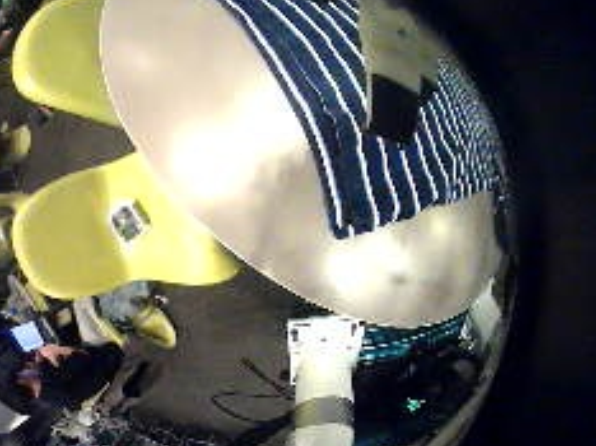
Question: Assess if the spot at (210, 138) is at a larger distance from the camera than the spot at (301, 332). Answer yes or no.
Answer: No

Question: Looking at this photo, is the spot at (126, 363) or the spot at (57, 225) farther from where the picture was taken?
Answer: Measured from the camera, the farther of the spot at (126, 363) and the spot at (57, 225) is the spot at (126, 363).

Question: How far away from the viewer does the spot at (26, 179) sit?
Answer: In camera coordinates, the spot at (26, 179) has a depth of 606 mm.

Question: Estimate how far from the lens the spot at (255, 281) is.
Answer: Relative to the camera, the spot at (255, 281) sits at a depth of 1082 mm.

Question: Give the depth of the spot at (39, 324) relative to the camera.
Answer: In this image, the depth of the spot at (39, 324) is roughly 276 mm.

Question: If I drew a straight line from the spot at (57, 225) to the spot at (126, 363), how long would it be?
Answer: distance from the spot at (57, 225) to the spot at (126, 363) is roughly 946 mm

